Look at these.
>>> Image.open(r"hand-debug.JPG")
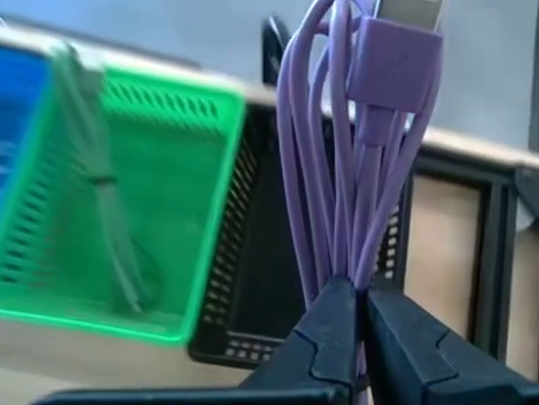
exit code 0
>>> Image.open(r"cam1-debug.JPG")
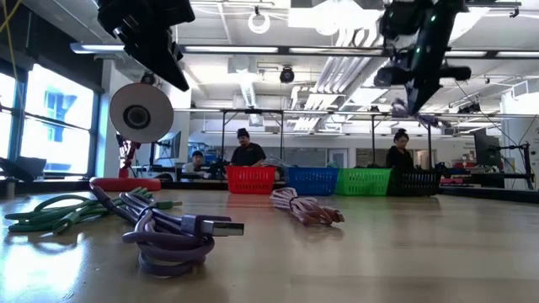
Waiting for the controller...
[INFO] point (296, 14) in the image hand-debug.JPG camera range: 143.2 cm.
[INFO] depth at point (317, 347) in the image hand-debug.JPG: 6.7 cm.
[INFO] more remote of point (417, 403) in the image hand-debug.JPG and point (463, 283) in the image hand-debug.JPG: Point (463, 283) in the image hand-debug.JPG.
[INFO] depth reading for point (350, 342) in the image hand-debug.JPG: 6.9 cm.
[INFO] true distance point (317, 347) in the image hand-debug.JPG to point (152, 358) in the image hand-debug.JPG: 24.4 cm.
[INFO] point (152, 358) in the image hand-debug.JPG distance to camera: 28.4 cm.
